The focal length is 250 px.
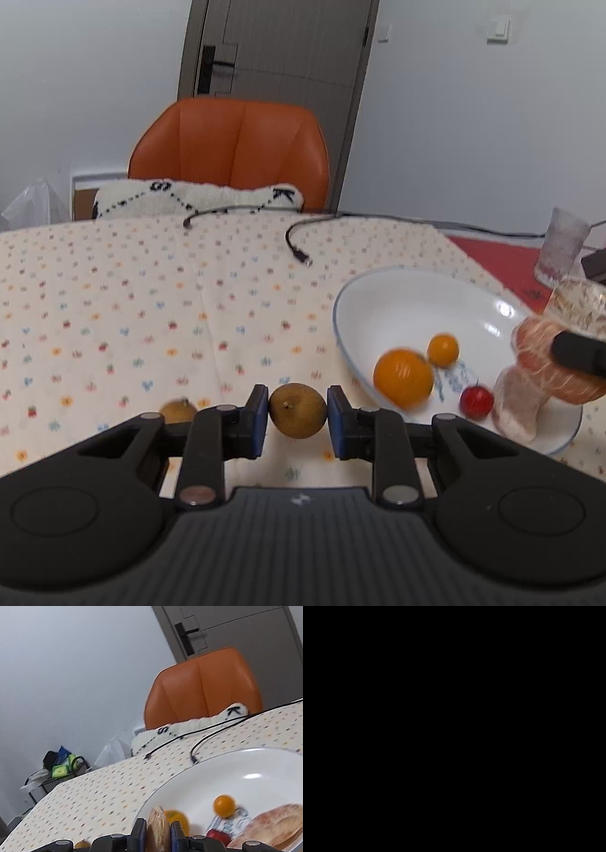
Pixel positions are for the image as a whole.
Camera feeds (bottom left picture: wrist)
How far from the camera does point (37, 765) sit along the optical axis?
2.19 metres

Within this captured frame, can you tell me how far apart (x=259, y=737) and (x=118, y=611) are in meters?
1.56

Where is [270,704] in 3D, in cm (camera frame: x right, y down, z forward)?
(82.1, -19.0, 162.1)

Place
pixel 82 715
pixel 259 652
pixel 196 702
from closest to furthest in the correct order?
pixel 196 702 < pixel 259 652 < pixel 82 715

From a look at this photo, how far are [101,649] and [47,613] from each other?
575 millimetres

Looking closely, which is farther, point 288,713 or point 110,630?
point 110,630

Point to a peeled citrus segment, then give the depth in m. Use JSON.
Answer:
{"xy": [158, 845], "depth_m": 0.109}

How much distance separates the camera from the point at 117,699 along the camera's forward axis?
6.063 ft

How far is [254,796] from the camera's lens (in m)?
0.26

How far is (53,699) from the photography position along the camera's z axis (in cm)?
195.3

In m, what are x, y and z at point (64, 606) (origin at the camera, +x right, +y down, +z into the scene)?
(-0.663, -0.961, 1.697)

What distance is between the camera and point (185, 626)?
5.189 ft

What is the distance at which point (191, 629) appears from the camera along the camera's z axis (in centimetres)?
158.1

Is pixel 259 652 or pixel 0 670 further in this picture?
pixel 0 670

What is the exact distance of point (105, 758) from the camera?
5.641 feet

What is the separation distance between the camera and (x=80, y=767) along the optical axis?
1.95 meters

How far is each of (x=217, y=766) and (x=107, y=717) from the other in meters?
1.65

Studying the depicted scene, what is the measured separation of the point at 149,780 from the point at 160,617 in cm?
142.6
